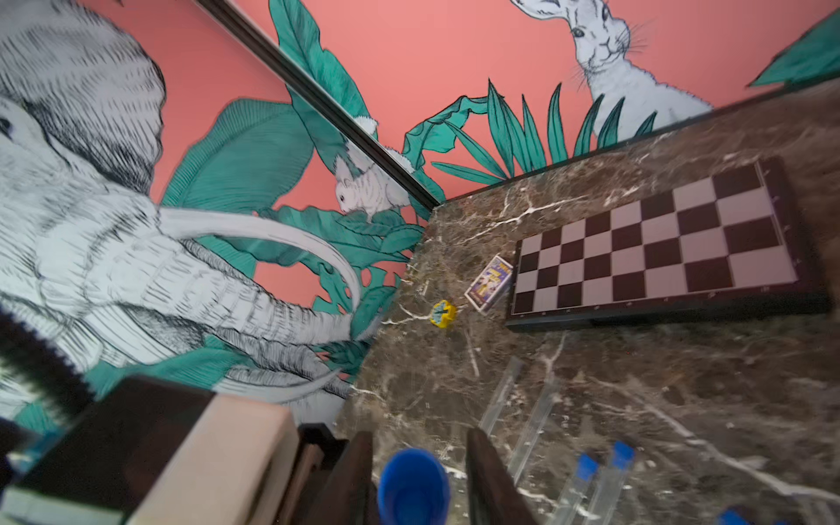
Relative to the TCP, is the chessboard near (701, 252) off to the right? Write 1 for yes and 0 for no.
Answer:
1
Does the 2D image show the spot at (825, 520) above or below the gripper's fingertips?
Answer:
below
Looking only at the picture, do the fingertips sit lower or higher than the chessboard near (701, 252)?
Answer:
lower
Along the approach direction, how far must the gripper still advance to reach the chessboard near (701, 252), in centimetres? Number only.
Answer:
20.1
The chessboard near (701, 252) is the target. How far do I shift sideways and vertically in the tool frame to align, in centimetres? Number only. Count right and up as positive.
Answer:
(27.5, -2.5)
